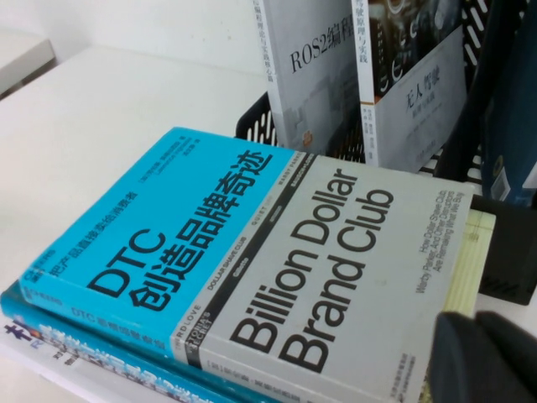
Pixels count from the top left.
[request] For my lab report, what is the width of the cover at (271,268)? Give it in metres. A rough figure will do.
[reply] Somewhere near 0.23 metres.
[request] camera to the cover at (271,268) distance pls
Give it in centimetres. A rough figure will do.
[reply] About 29 centimetres.
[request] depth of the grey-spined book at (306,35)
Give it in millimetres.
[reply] I'd estimate 449 millimetres.
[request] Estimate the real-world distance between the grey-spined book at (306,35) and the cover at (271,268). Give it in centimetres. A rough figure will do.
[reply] Just about 25 centimetres.
